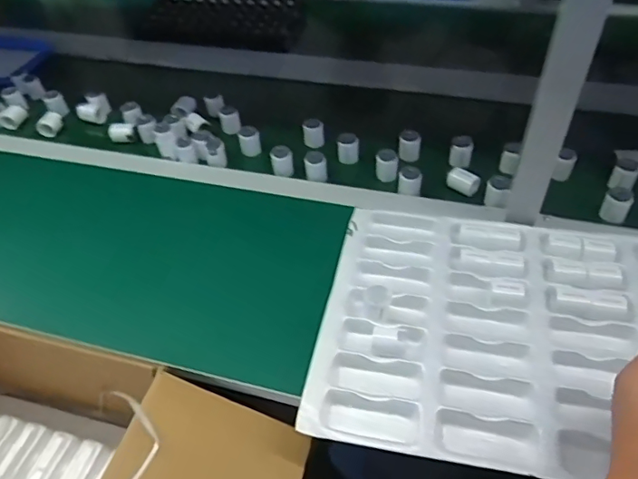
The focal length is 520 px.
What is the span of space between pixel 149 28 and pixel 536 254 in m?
0.995

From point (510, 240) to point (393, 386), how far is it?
0.245m

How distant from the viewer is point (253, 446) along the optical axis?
52.6 centimetres

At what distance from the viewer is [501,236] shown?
0.649 meters

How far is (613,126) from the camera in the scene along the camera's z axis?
0.874 meters

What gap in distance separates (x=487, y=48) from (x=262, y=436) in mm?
1160

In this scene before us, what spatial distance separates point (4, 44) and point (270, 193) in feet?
2.551

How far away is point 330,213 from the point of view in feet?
2.510

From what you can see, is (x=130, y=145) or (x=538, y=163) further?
(x=130, y=145)

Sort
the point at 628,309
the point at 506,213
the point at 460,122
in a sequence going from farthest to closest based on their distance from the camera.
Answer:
the point at 460,122
the point at 506,213
the point at 628,309

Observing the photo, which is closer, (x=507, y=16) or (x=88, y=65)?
(x=88, y=65)

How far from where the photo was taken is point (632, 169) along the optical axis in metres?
0.719

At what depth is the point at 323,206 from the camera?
76.2 centimetres

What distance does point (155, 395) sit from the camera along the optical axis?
52.8cm

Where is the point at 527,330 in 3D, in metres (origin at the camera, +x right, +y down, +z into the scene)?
(0.228, 0.099, 0.573)

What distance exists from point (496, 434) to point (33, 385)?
1.963 feet

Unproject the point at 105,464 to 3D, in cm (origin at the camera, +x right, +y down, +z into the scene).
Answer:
(-27.1, 28.5, 66.5)

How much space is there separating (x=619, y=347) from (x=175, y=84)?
0.951 m

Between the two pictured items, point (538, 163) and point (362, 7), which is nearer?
point (538, 163)

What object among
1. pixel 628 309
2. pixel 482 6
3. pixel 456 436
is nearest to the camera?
pixel 456 436

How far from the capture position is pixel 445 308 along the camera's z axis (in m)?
0.590

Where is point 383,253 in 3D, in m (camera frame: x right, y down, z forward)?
(0.081, 0.018, 0.658)

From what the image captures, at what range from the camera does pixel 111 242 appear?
35.21 inches
